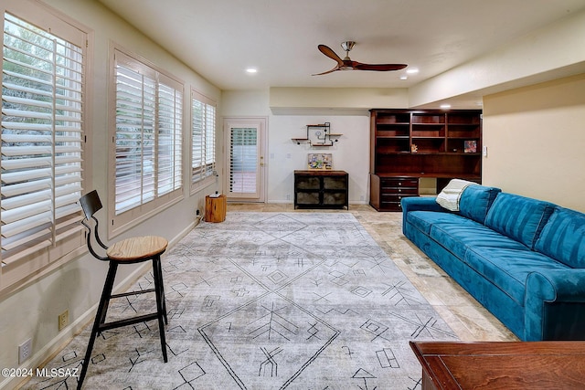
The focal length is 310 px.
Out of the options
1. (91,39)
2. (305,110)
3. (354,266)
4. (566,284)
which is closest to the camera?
(566,284)

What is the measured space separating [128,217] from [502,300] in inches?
134

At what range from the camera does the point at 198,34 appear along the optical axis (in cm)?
343

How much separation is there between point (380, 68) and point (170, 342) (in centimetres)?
365

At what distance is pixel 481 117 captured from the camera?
6949 millimetres

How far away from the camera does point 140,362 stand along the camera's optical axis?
6.32ft

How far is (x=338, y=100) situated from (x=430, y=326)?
17.5 feet

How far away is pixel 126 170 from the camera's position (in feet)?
10.0

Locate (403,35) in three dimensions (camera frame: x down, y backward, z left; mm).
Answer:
(-1775, -3408, -1232)

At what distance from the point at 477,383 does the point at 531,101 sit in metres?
3.87

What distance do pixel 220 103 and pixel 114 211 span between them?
4.92 m

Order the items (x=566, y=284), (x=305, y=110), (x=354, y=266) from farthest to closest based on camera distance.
(x=305, y=110) → (x=354, y=266) → (x=566, y=284)

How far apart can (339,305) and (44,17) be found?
9.75 feet

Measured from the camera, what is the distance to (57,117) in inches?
79.0

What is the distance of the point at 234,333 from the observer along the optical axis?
7.41 feet

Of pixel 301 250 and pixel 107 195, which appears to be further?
pixel 301 250

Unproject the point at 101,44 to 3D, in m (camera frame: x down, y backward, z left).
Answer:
(-1.28, -2.62, 1.62)

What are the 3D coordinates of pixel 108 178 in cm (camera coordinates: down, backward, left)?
(-15, -273, 164)

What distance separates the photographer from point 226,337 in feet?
7.26

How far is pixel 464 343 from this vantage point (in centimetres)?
108

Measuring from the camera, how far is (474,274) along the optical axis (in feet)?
9.09

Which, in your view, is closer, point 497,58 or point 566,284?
point 566,284

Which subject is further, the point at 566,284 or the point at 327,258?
the point at 327,258
